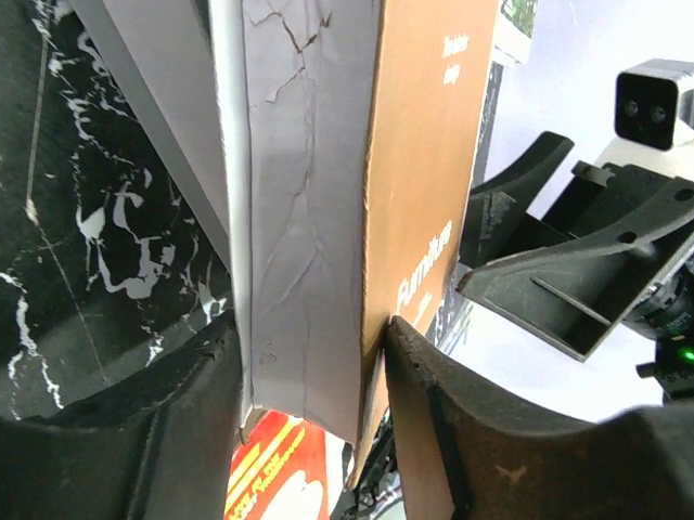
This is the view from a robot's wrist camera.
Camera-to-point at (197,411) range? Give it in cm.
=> 8.9 centimeters
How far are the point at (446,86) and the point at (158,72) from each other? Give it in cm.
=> 9.2 centimeters
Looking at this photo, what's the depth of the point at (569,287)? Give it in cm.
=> 23.7 centimeters
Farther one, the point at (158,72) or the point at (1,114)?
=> The point at (158,72)
